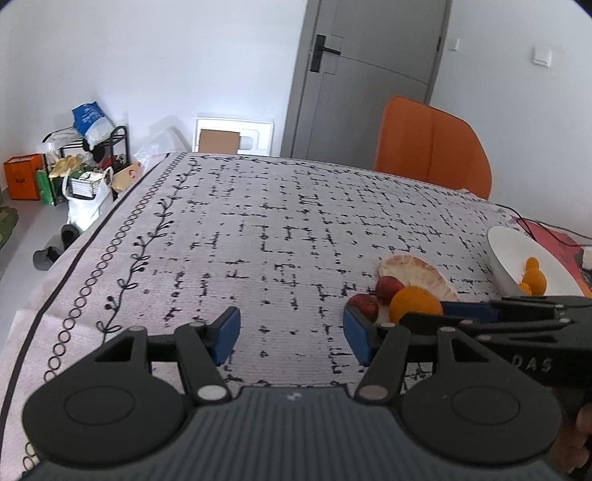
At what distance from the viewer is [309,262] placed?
0.240 meters

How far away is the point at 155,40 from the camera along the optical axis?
3.644 ft

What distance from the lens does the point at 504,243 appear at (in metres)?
0.305

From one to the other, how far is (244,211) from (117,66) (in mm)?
1706

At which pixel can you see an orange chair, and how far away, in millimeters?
(432,147), 736 millimeters

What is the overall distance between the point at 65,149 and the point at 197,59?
3.363ft

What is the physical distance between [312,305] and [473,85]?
155.1cm

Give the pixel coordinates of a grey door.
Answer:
[363,74]

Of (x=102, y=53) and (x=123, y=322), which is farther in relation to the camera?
(x=102, y=53)

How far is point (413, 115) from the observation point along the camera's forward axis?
0.666 metres

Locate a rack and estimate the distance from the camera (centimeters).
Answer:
(118,138), 134.2 centimeters

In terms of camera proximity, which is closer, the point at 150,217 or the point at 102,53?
the point at 150,217

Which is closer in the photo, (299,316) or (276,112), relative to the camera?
(299,316)

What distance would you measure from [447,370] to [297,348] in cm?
12.2

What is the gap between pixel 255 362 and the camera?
0.523 ft

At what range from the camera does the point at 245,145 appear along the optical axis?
1563 millimetres

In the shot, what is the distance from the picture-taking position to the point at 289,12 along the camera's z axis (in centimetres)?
111.2

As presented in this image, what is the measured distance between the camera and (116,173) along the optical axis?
1.348m

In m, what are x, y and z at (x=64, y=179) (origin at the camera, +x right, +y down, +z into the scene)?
(-1.292, -0.381, 1.130)

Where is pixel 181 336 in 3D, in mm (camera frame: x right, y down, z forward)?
(-39, 31, 88)
